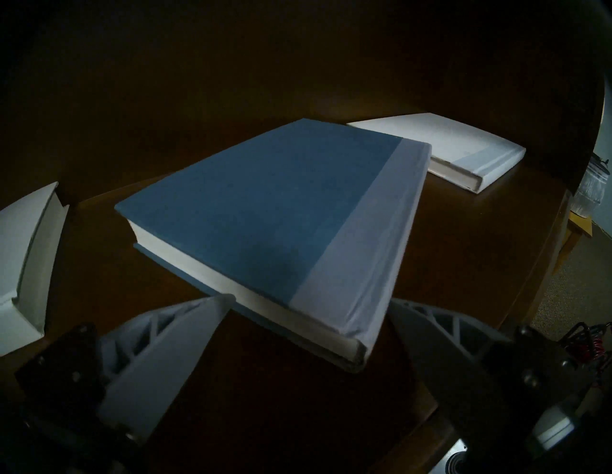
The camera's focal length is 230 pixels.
Prompt: The point at (295, 72) or the point at (211, 313): which one is nearer the camera?
Response: the point at (211, 313)

Prompt: Camera distance of the point at (247, 136)? Answer in cm. A rough figure will do.
Response: around 26 cm

Prompt: From this vantage point, how far off is the point at (94, 285)? Answer in cm. A rough figure will do.
Response: around 12 cm

